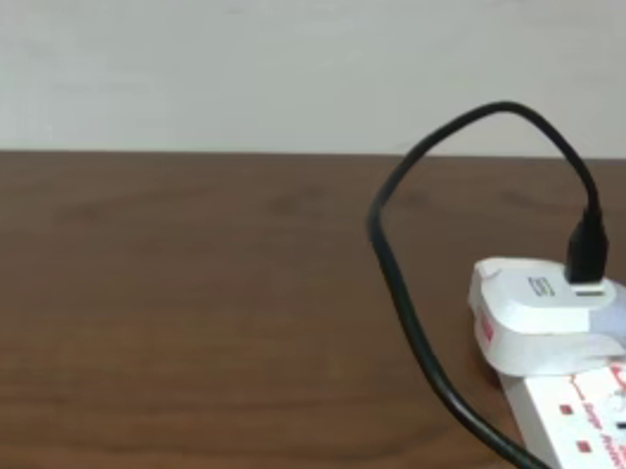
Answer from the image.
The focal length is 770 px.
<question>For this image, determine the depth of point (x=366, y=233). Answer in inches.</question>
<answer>Around 19.3 inches</answer>
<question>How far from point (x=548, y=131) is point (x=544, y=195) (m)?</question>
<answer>Around 0.070 meters</answer>
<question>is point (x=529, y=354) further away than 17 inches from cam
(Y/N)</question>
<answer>N</answer>
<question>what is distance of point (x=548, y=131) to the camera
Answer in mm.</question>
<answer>Around 588 millimeters</answer>
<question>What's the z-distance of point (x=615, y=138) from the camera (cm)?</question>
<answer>Around 62.9 centimeters</answer>
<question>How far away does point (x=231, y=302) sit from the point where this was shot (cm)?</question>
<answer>Around 42.3 centimeters</answer>
